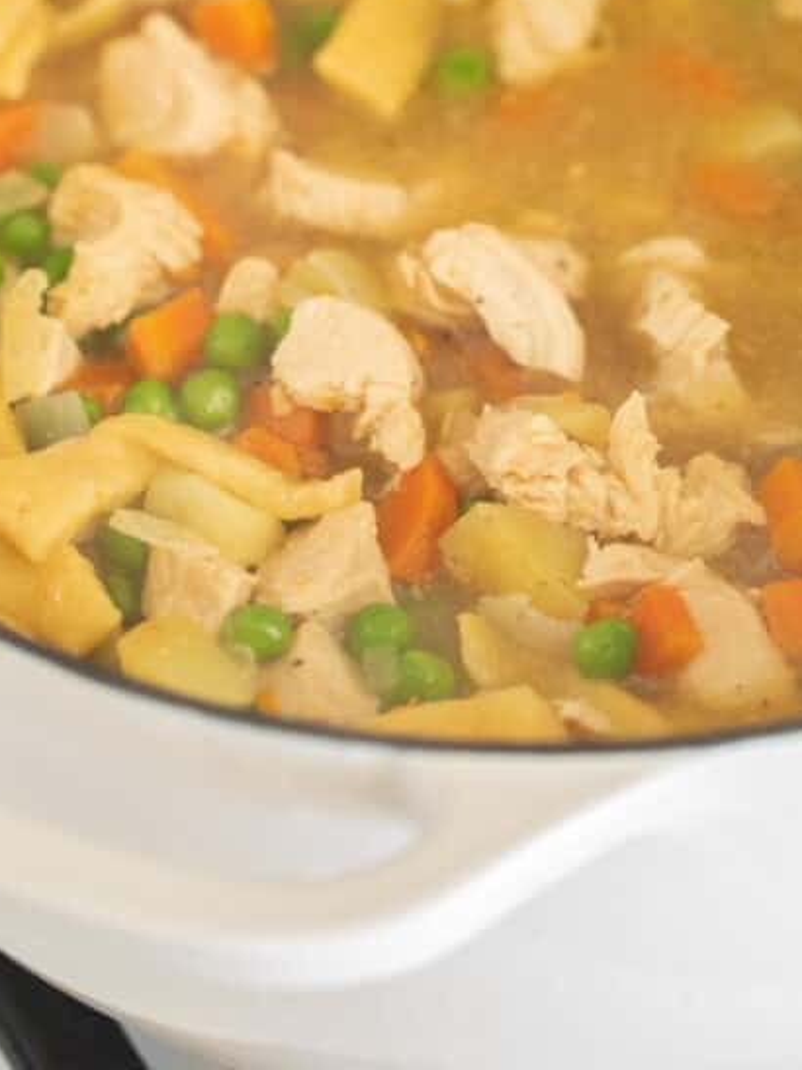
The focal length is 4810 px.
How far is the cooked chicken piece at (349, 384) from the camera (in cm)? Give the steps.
Opposite edges: (277, 344), (426, 444)
True size ~ 2.5 cm
Size in the image = sqrt((426 - 277)**2 + (444 - 344)**2) = 179 px
Depth = focal length * true size / size in the image = 4810 * 2.5 / 179 = 67.2 cm
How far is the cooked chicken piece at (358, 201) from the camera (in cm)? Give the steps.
Opposite edges: (264, 180), (427, 221)
True size ~ 2.4 cm
Size in the image = sqrt((427 - 264)**2 + (221 - 180)**2) = 168 px
Depth = focal length * true size / size in the image = 4810 * 2.4 / 168 = 68.7 cm
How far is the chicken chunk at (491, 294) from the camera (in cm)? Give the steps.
Opposite edges: (399, 255), (587, 359)
True size ~ 3.0 cm
Size in the image = sqrt((587 - 399)**2 + (359 - 255)**2) = 215 px
Depth = focal length * true size / size in the image = 4810 * 3.0 / 215 = 67.1 cm
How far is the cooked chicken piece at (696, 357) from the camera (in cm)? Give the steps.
Opposite edges: (658, 266), (716, 431)
True size ~ 2.4 cm
Size in the image = sqrt((716 - 658)**2 + (431 - 266)**2) = 175 px
Depth = focal length * true size / size in the image = 4810 * 2.4 / 175 = 66.0 cm
